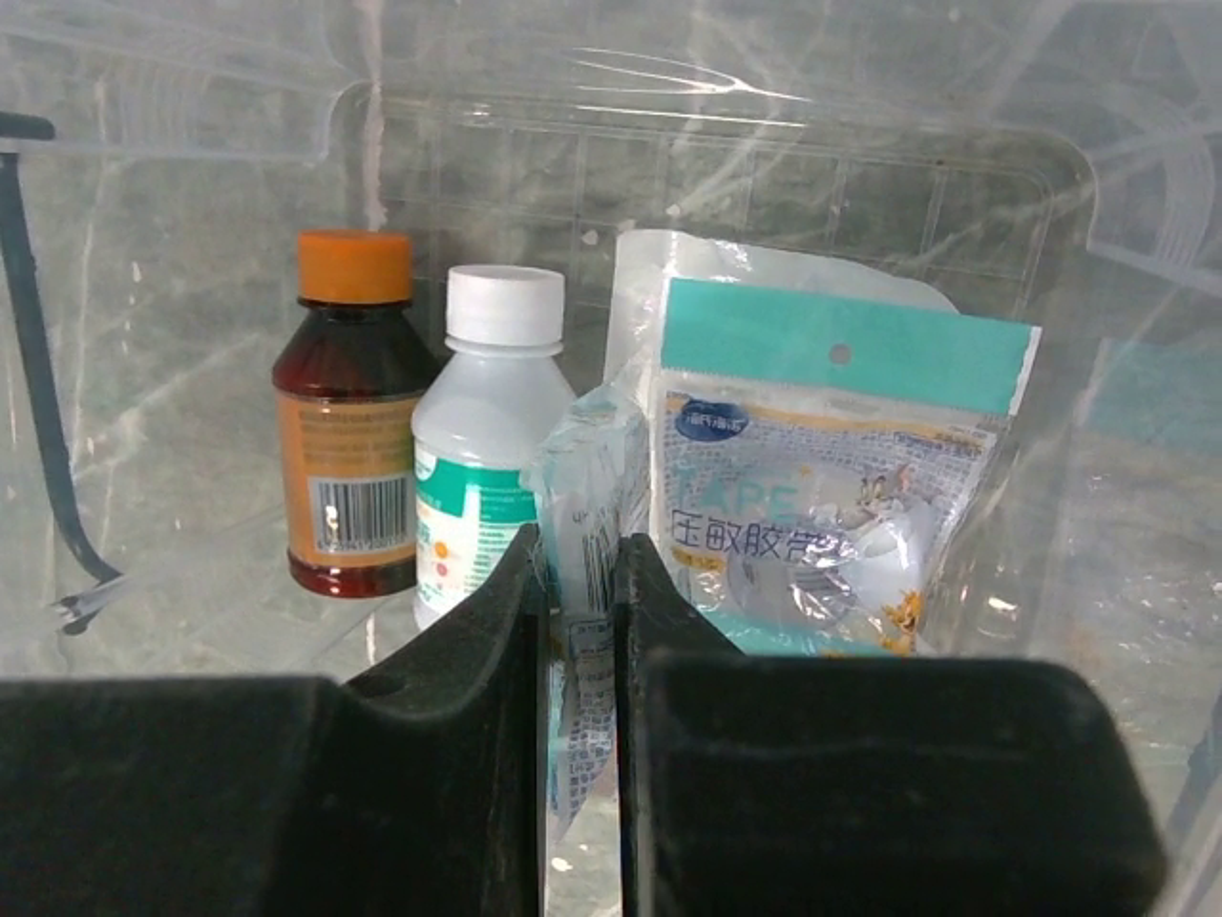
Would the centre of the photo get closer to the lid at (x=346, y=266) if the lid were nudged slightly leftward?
No
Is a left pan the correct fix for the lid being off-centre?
Yes
